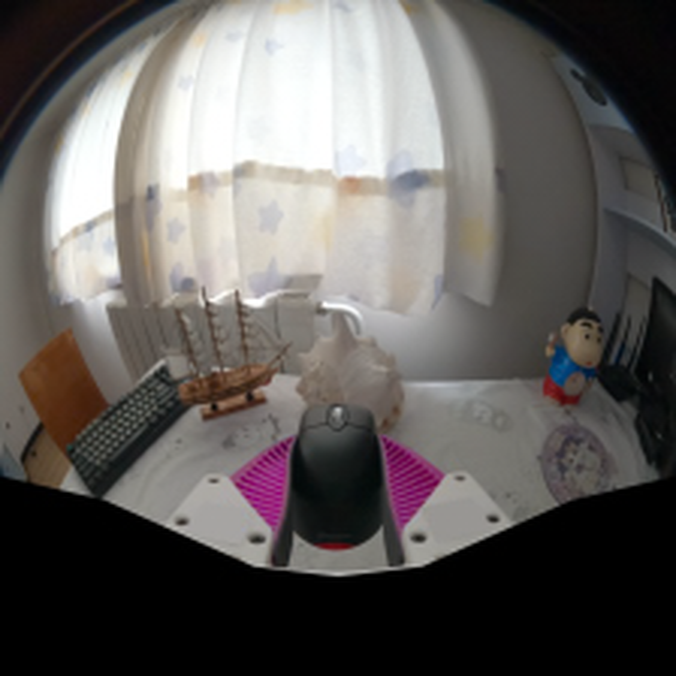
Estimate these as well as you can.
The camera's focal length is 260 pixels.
The spot at <170, 436> vs the spot at <164, 164>: is the first one farther from the camera? Reply YES or NO. NO
Between the spot at <218, 420> and the spot at <149, 279>, which is further from where the shot was taken? Answer in a sentence. I think the spot at <149, 279>.
Need depth of the spot at <433, 493> from the camera. Answer in a sentence. Its depth is about 8.1 centimeters.
Work out how far the spot at <505, 402> is from the camera's viewpoint. Tell me briefly. Approximately 46.5 centimeters.
How far apart, point to point, are the spot at <218, 128> and the spot at <218, 420>? Answer in a sentence. I get 69.1 centimeters.
For the log: distance between the spot at <170, 436> and the spot at <433, 493>? Tell me briefly. 46.5 centimeters
What's the as-the-crow-flies distance from the spot at <164, 164> to the spot at <505, 402>? Tell me briefly. Looks like 105.0 centimeters.
What's the range from the camera to the spot at <218, 128>? Answer in a sentence. That's 45.2 centimeters.
